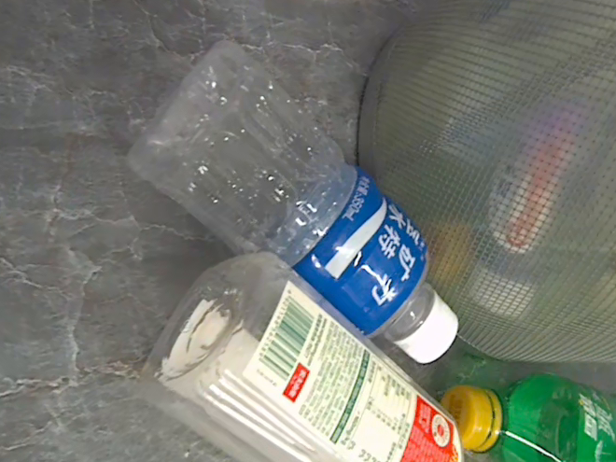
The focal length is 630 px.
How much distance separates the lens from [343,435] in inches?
9.16

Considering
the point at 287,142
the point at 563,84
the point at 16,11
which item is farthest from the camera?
the point at 16,11

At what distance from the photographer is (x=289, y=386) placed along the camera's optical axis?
0.22 meters

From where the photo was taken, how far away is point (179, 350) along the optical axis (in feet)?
0.80

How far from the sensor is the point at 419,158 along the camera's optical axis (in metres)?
0.30

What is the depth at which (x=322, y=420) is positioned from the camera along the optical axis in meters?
0.23

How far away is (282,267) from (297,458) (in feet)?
0.22

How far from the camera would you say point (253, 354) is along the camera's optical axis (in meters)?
0.21

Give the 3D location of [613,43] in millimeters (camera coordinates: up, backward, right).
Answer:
(59, -206, 104)

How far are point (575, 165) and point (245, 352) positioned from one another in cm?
13.8

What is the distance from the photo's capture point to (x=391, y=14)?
37.8 cm

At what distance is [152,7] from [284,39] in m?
0.07

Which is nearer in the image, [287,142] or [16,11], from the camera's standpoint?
[287,142]

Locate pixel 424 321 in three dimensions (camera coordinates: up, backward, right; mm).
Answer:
(-41, -292, 56)

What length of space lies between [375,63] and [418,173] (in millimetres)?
82

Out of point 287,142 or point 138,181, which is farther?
point 138,181

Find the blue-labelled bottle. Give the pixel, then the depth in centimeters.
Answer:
[361, 241], 25.8 centimeters

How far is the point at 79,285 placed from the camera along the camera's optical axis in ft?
0.87
